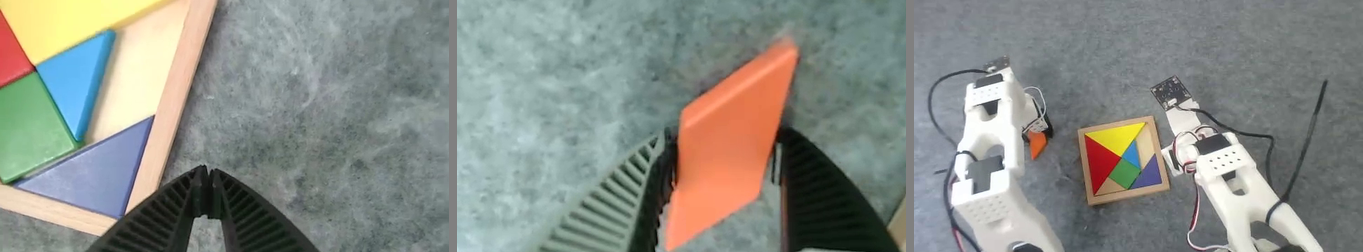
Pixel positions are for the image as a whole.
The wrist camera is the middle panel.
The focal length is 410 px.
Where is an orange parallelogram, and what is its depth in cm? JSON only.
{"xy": [733, 112], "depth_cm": 10.6}
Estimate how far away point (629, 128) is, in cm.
11.4
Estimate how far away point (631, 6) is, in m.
0.098
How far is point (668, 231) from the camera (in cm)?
13.1
